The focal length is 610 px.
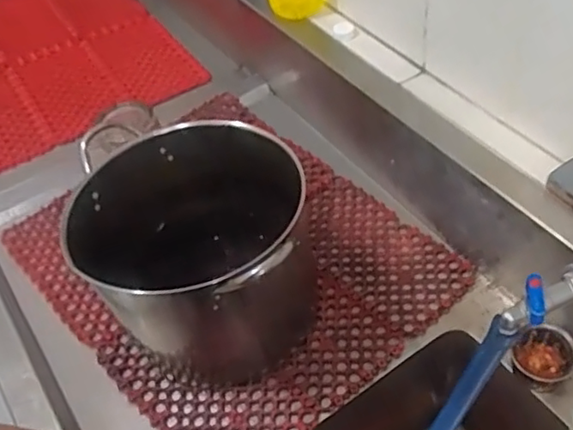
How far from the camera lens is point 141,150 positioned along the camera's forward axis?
779mm

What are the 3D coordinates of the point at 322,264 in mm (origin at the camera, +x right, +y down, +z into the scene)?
(53, 71, 857)

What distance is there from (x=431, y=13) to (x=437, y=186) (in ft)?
0.75

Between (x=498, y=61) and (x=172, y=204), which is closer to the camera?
(x=498, y=61)

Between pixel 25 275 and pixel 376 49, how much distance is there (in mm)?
619

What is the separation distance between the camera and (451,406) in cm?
47.4

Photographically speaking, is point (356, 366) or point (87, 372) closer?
point (356, 366)

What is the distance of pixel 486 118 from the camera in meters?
0.76

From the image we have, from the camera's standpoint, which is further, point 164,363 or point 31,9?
point 31,9

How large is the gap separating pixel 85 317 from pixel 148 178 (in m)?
0.22

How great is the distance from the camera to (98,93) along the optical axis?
1279 millimetres

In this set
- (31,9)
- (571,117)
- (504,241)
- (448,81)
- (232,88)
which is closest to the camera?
(571,117)

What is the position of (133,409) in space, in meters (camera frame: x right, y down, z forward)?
(-0.204, 0.268, 0.855)

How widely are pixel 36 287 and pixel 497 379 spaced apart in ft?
2.28

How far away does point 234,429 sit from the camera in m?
0.71

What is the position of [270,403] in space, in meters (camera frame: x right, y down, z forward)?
(-0.017, 0.225, 0.720)

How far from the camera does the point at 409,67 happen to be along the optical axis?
867mm

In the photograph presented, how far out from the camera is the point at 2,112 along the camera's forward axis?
4.368ft

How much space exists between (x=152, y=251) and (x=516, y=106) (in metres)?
0.51

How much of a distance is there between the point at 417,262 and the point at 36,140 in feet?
2.55

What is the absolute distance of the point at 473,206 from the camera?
2.363 feet

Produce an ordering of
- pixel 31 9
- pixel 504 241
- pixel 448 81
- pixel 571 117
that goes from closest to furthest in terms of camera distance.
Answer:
pixel 571 117, pixel 504 241, pixel 448 81, pixel 31 9

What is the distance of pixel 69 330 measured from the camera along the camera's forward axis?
88.3 centimetres
